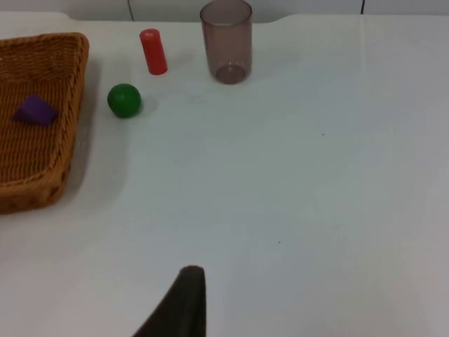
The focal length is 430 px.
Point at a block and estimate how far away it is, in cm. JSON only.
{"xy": [37, 111], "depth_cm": 56.6}
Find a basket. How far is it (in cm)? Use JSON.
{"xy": [74, 105], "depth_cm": 52.5}
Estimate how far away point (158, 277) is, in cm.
42.7
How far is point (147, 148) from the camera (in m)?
0.552
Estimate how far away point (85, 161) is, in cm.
54.4
